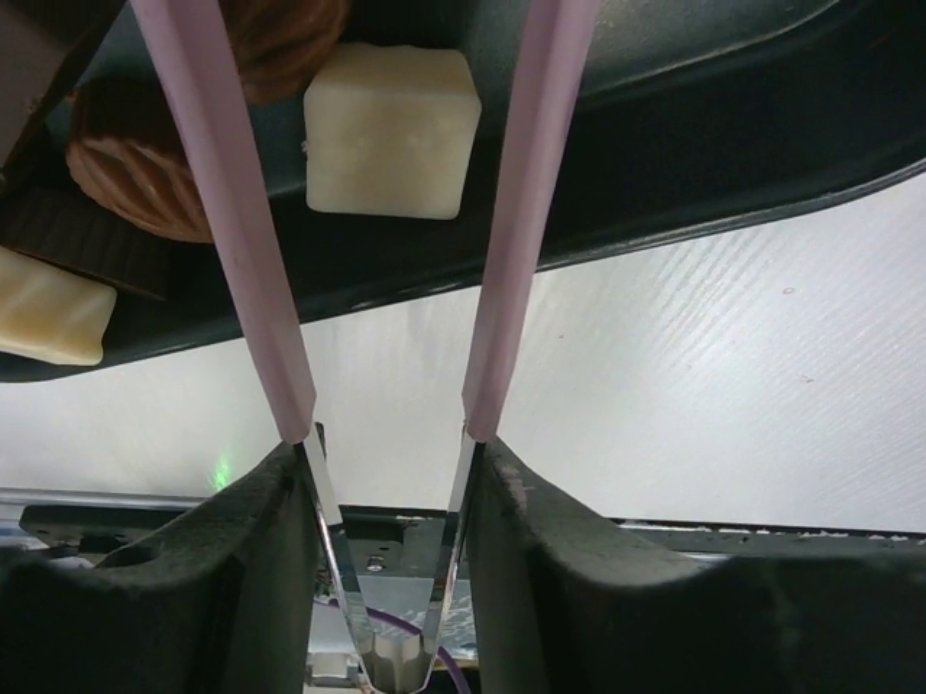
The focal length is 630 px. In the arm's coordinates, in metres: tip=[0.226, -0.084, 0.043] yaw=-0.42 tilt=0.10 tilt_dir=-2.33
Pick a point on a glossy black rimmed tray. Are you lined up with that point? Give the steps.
Glossy black rimmed tray: at (767, 107)
Spot straight below the gripper: (396, 309)
Error right in the image: about 0.062 m
Error up in the image: about 0.073 m
Image right, in the arm's axes = (cos(yaw), sin(yaw)) = (cos(-0.42), sin(-0.42)) = (0.913, -0.408)
Image up, in the arm's axes = (-sin(yaw), cos(yaw)) = (0.408, 0.913)
Move = error right * image right + error up * image up = 0.062 * (0.913, -0.408) + 0.073 * (0.408, 0.913) = (0.086, 0.041) m
New position = tip + move = (0.226, -0.084) + (0.086, 0.041) = (0.312, -0.043) m
Length of the move = sqrt(0.086^2 + 0.041^2) = 0.095 m
Lined up (within 0.02 m)? 0.095 >= 0.02, so no
